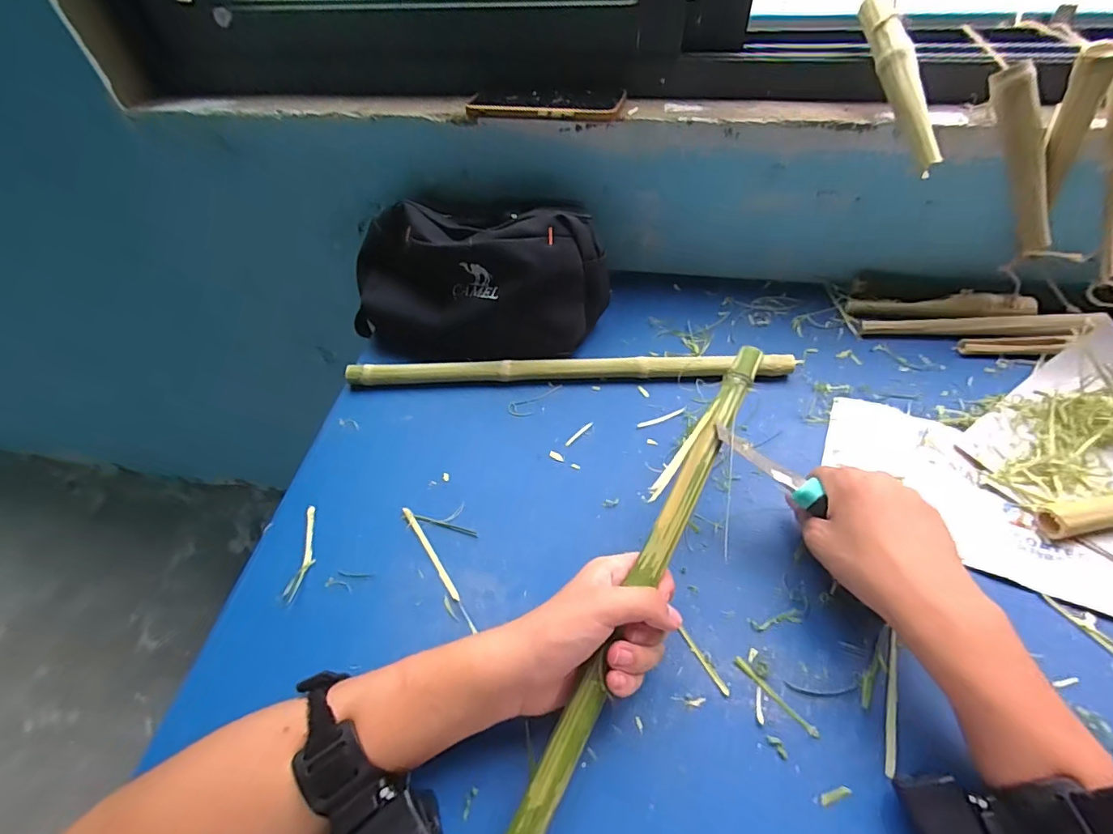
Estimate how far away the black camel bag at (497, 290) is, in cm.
55.5
